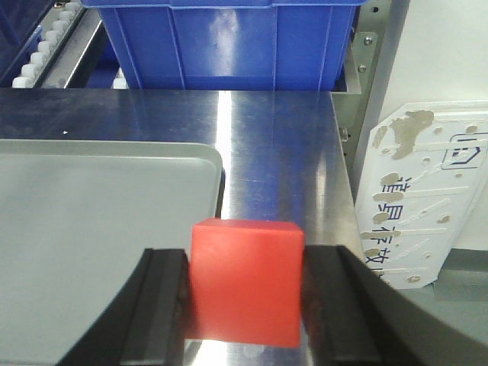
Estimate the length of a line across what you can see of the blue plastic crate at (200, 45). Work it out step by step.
Physical span ≈ 31.6 cm
Endpoints: (113, 45), (345, 45)
Span in pixels = 345 − 113 = 232 px
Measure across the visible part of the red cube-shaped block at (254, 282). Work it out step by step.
Physical span ≈ 3.1 cm
Endpoints: (190, 280), (300, 284)
Span in pixels = √((300 − 190)² + (284 − 280)²) = 110 px
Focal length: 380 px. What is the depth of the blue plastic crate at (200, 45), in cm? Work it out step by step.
Depth = focal length × physical span / span in pixels = 380 × 31.6 / 232 = 51.8 cm
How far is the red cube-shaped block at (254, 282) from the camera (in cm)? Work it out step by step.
Depth = focal length × physical span / span in pixels = 380 × 3.1 / 110 = 10.7 cm
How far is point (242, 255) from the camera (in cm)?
10.4
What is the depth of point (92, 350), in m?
0.072
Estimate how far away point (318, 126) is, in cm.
49.1
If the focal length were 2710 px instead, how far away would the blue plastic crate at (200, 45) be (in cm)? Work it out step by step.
Depth = focal length × physical span / span in pixels = 2710 × 31.6 / 232 = 369.1 cm
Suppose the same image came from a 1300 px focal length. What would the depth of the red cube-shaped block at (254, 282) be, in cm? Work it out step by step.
Depth = focal length × physical span / span in pixels = 1300 × 3.1 / 110 = 36.6 cm
